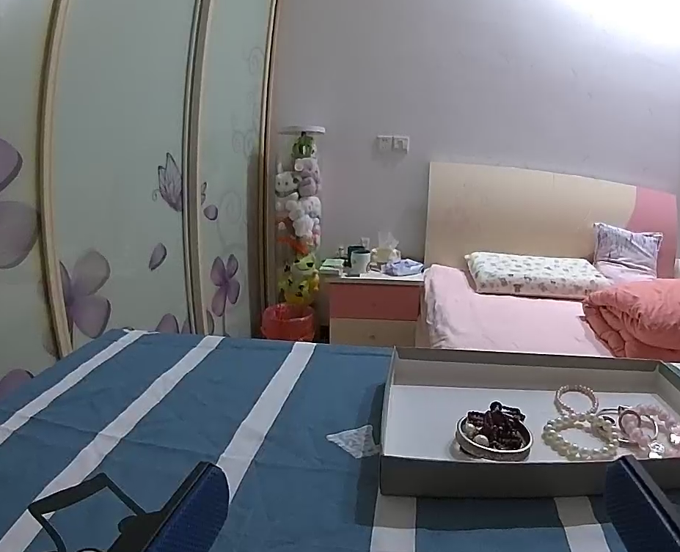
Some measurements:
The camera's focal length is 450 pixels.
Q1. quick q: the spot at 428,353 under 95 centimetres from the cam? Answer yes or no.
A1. Yes.

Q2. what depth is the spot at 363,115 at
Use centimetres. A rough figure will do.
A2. 229 centimetres.

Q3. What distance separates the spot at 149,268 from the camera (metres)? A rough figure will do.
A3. 1.37 metres.

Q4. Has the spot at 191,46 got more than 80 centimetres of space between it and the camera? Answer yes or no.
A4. Yes.

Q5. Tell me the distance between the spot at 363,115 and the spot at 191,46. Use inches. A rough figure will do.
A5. 42 inches.

